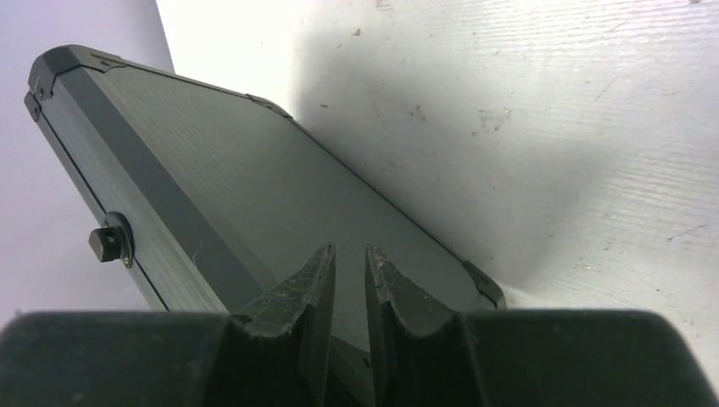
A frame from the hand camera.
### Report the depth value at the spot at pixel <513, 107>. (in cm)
26.7 cm

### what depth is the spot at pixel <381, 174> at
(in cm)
38.7 cm

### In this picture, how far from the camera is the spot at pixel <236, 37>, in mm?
480 mm

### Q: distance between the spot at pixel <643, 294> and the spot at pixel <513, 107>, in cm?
15.8 cm

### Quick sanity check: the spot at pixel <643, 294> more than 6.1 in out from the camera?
yes

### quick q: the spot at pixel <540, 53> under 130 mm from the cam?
no

